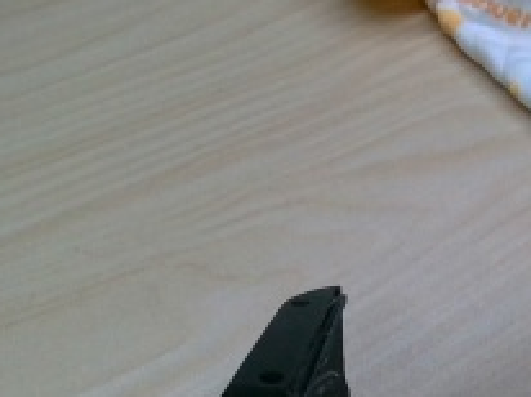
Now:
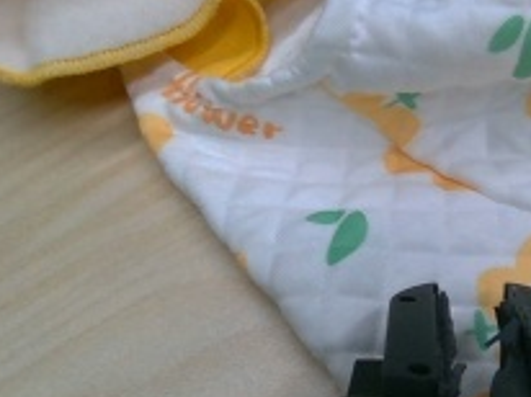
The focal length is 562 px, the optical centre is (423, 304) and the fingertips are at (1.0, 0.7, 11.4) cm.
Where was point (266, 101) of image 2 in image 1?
out of view
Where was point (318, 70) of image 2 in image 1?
out of view
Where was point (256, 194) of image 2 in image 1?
[521, 52]
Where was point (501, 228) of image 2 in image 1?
out of view
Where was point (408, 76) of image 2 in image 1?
out of view
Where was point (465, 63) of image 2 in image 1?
out of view
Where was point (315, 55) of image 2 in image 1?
out of view
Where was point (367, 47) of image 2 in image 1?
out of view
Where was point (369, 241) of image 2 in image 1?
out of view
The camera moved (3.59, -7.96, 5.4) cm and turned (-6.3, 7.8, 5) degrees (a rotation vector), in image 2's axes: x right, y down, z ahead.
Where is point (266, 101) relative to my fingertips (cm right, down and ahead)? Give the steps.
Same point in image 1: out of view, so can't triangulate
Depth ~ 13.6 cm
Right of the camera = (x - centre x) * depth / focal length = (266 - 423) * 13.6 / 562 = -3.8 cm
Down from the camera = (y - centre y) * depth / focal length = (101 - 304) * 13.6 / 562 = -4.9 cm
From the fingertips = (right, down, depth) - fingertips = (-3.8, -4.9, 13.6) - (1.0, 0.7, 11.4) = (-4.8, -5.6, 2.2) cm
Would closing now pinch that exact spot? no
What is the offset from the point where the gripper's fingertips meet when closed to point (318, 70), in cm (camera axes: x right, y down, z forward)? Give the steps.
Same point in image 1: out of view, so can't triangulate
Depth ~ 13.0 cm
Right of the camera = (x - centre x) * depth / focal length = (318 - 423) * 13.0 / 562 = -2.4 cm
Down from the camera = (y - centre y) * depth / focal length = (70 - 304) * 13.0 / 562 = -5.4 cm
From the fingertips = (right, down, depth) - fingertips = (-2.4, -5.4, 13.0) - (1.0, 0.7, 11.4) = (-3.4, -6.1, 1.6) cm
Would closing now pinch that exact spot? no
